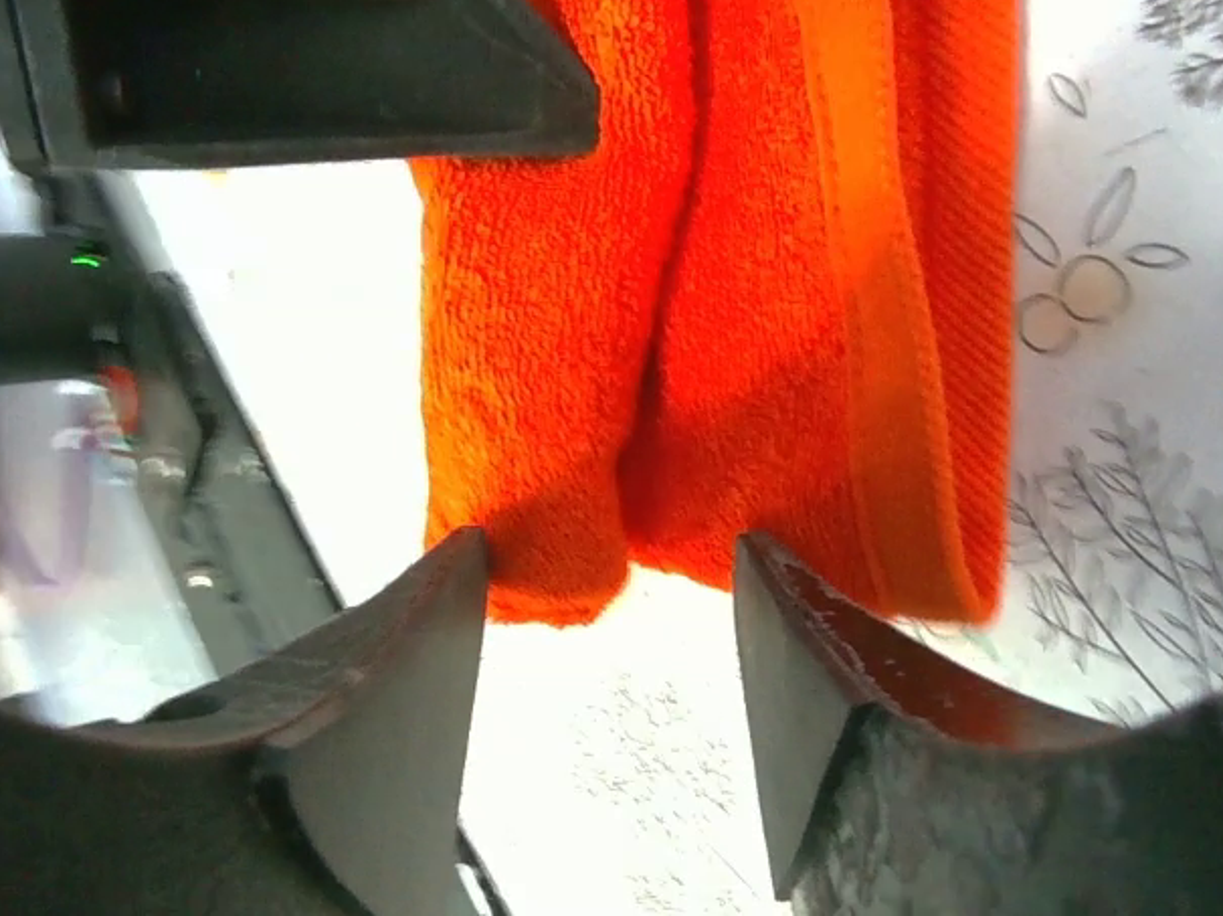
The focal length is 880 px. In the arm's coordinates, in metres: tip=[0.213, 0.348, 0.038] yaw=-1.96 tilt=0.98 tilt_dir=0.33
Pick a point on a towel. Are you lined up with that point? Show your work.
Towel: pixel (716, 294)
Spot straight below the gripper: (674, 522)
Gap right in the picture ≈ 0.010 m
Gap up in the picture ≈ 0.042 m
Picture right, in the arm's axes = (cos(yaw), sin(yaw)) = (cos(-1.96), sin(-1.96)) = (-0.379, -0.925)
Picture up, in the arm's axes = (-sin(yaw), cos(yaw)) = (0.925, -0.379)
Move = gap right × picture right + gap up × picture up = 0.010 × (-0.379, -0.925) + 0.042 × (0.925, -0.379) = (0.035, -0.025) m
New position = tip + move = (0.213, 0.348) + (0.035, -0.025) = (0.248, 0.323) m
Length of the move = √(0.035² + (-0.025)²) = 0.043 m
Lined up (within 0.02 m)? 0.043 ≥ 0.02, so no
